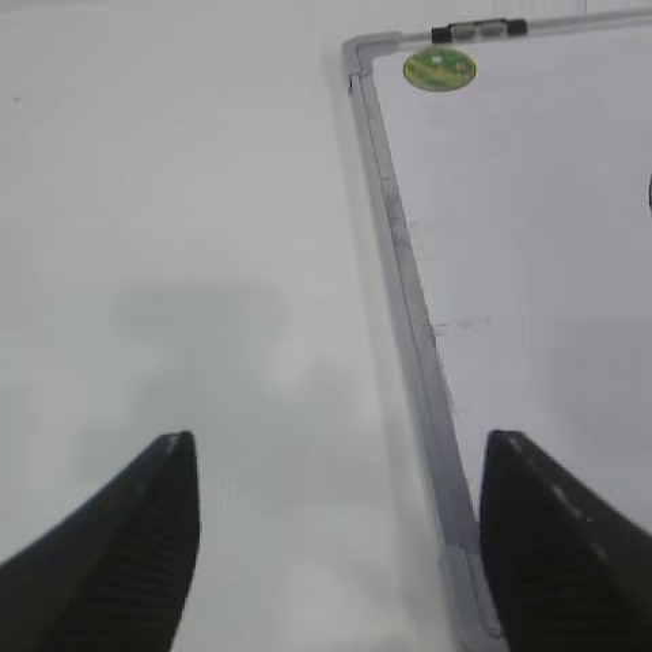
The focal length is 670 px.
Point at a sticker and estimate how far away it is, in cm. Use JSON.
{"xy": [436, 68], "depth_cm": 49.9}
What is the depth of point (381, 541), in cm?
30.1
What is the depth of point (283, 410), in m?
0.343
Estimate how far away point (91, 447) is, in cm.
33.7
